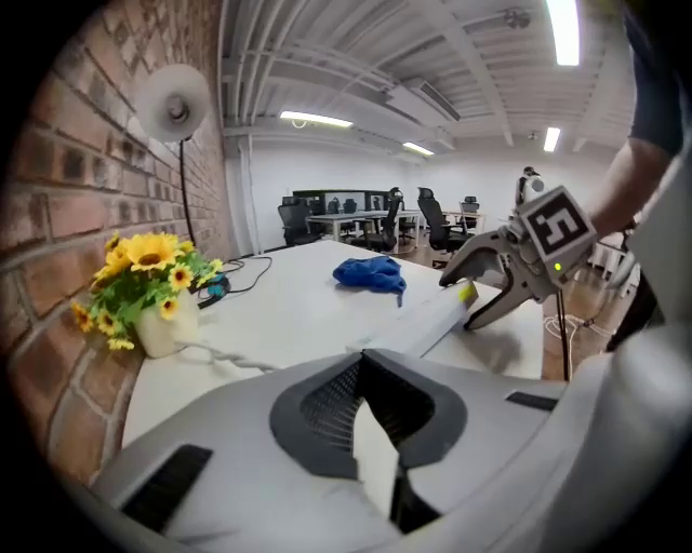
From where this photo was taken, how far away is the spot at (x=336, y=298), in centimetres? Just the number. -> 28.9
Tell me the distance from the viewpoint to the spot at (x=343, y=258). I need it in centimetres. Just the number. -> 50.4
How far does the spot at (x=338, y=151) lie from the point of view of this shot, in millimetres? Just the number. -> 3586
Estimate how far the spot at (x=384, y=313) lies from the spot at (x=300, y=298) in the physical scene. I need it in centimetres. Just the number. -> 15.7
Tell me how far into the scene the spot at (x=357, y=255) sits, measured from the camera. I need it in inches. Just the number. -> 20.7
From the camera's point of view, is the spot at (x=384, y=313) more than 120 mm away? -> yes
